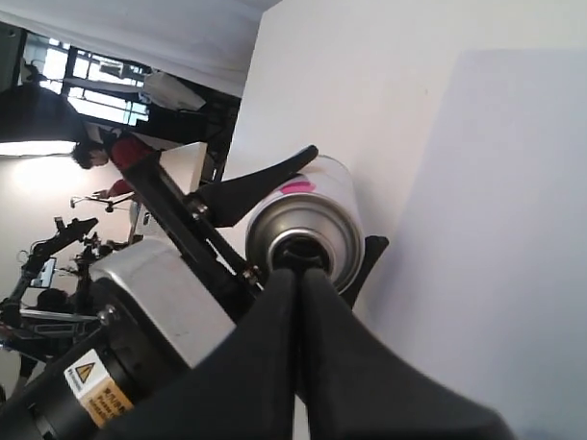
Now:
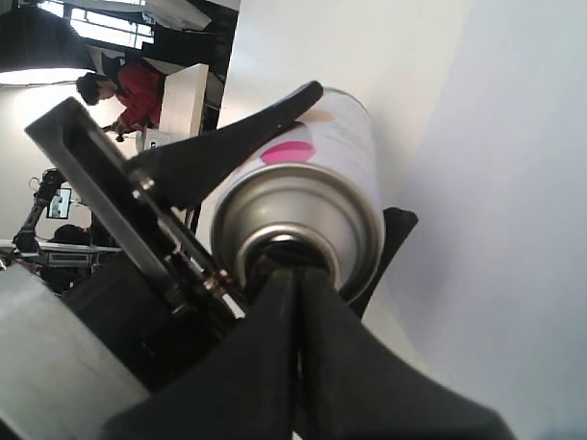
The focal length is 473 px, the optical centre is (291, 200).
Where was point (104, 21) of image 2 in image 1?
[101, 99]
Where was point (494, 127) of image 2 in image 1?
[447, 186]
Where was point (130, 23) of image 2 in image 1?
[126, 102]
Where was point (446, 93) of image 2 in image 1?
[413, 162]
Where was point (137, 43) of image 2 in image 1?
[131, 120]
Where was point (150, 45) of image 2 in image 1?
[144, 122]
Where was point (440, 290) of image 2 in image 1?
[411, 315]
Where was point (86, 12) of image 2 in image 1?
[84, 91]
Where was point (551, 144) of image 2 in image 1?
[486, 197]
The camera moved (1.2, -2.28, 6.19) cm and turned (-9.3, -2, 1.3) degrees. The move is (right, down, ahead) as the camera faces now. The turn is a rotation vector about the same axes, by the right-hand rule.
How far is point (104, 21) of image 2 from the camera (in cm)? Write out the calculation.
Match in image 1: (101, 99)
Lens distortion: small
Corrected for the turn = (101, 99) rotated by (9.3, 2, -1.3) degrees = (108, 22)
Disparity in x = 108 − 104 = 4 px, too small to triangulate
Depth ≈ 347.1 cm
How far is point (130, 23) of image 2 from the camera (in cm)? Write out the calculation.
Match in image 1: (126, 102)
Lens distortion: small
Corrected for the turn = (126, 102) rotated by (9.3, 2, -1.3) degrees = (134, 24)
Disparity in x = 134 − 130 = 4 px, too small to triangulate
Depth ≈ 351.7 cm
